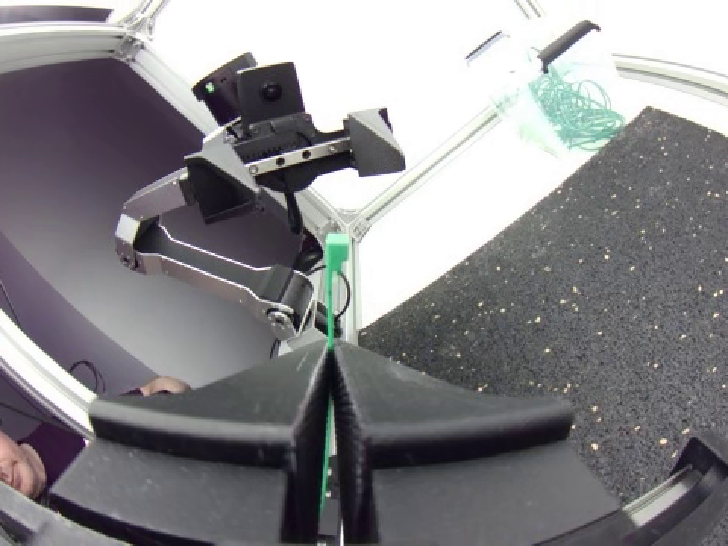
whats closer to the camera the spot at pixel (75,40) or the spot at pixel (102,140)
The spot at pixel (75,40) is in front.
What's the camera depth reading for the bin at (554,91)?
Maybe 13.6 inches.
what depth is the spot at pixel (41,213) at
Somewhere near 37.8 inches.
